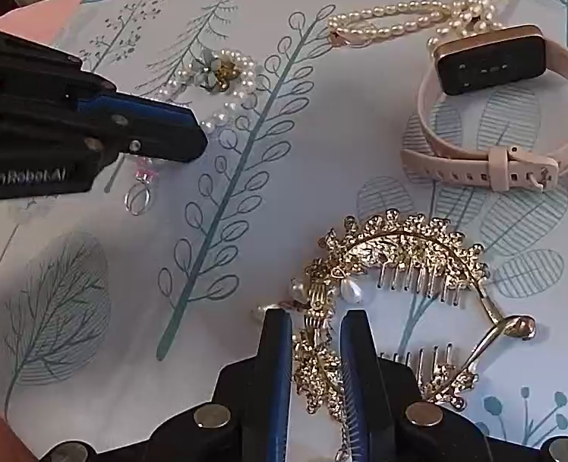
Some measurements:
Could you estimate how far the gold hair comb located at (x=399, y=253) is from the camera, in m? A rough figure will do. 0.16 meters
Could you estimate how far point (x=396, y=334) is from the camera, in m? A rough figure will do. 0.15 meters
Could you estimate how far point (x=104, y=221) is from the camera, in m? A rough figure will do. 0.25 meters
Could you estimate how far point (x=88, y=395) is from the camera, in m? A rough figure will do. 0.20 meters
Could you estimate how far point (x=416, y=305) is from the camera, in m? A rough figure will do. 0.15 meters
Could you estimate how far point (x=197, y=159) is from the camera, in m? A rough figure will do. 0.23 meters
